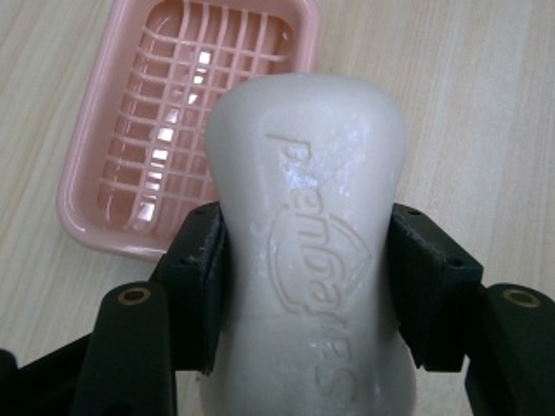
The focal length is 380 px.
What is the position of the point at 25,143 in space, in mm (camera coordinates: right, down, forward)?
(-119, -31, 174)

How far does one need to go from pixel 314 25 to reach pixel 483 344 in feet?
0.420

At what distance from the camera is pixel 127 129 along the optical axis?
15.5cm

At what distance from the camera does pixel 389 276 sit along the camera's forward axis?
0.270 feet

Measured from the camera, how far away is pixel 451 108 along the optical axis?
0.178 m

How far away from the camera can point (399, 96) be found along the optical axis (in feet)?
0.586

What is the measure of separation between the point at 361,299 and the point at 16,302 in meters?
0.161

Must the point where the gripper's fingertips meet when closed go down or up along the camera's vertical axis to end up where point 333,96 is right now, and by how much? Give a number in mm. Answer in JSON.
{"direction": "up", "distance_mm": 30}

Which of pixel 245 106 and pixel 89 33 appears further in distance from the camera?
pixel 89 33

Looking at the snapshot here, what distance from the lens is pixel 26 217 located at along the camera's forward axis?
16.9cm

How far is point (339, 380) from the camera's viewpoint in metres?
0.068

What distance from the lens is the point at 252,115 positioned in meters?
0.075

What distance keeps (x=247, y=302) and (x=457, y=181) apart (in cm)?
13.7

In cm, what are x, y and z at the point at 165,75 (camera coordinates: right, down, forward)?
(-4.9, -5.8, 16.4)

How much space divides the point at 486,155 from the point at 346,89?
0.126 metres

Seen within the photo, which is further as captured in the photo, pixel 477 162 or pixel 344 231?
pixel 477 162

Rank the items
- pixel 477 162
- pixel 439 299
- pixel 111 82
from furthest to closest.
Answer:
1. pixel 477 162
2. pixel 111 82
3. pixel 439 299

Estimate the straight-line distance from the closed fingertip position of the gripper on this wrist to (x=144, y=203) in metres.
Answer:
0.073

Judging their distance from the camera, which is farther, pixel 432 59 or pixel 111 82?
pixel 432 59

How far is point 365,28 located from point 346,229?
0.486 ft

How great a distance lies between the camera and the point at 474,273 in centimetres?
6.7

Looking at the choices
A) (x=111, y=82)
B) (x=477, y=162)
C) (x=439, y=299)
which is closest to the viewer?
(x=439, y=299)

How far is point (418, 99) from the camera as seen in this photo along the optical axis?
17.8 cm

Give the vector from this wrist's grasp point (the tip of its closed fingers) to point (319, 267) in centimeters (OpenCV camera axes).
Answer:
(0.0, 0.4, -4.3)

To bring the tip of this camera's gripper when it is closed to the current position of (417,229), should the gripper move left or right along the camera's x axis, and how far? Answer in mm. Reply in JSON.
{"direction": "right", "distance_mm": 22}

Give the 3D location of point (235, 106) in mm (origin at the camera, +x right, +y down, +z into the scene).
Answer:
(-9, -21, 78)

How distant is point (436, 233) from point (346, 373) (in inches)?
1.34
